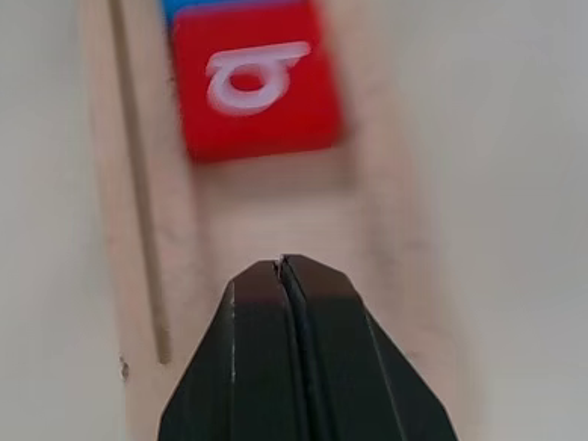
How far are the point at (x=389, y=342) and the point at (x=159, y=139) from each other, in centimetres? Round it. 6 cm.
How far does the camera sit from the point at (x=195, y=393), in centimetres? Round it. 6 cm.
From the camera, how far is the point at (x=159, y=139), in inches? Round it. 5 in.
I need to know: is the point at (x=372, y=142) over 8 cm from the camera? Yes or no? Yes.
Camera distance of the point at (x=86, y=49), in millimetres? 123 mm.
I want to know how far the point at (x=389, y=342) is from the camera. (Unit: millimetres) 74 mm.
